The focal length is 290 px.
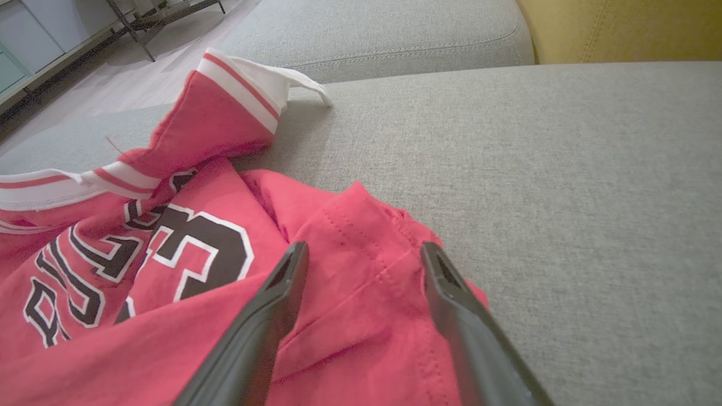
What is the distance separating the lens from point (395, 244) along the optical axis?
0.11m

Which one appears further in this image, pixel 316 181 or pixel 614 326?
pixel 316 181

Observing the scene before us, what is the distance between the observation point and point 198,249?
0.446 feet

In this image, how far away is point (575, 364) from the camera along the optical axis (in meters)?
0.10

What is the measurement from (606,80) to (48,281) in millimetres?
405

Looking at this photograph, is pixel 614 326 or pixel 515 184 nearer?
pixel 614 326

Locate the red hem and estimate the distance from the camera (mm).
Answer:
(360, 227), 112 mm

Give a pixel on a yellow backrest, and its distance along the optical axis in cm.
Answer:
[628,23], 31.3 cm

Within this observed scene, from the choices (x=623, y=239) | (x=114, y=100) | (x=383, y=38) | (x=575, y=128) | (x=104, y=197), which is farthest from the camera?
(x=114, y=100)

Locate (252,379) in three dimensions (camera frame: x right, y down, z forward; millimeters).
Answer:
(-25, 40, 62)

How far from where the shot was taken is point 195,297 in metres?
0.12

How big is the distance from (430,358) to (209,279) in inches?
3.89

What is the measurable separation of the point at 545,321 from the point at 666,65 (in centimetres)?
28.1

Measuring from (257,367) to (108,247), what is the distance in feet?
0.47

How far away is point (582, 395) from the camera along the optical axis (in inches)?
3.76

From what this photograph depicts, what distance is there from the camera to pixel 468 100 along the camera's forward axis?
0.771ft

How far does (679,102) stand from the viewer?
19.6 cm

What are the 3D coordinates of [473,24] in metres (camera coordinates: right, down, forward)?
(0.159, -0.251, 0.422)

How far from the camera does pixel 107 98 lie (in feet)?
4.94
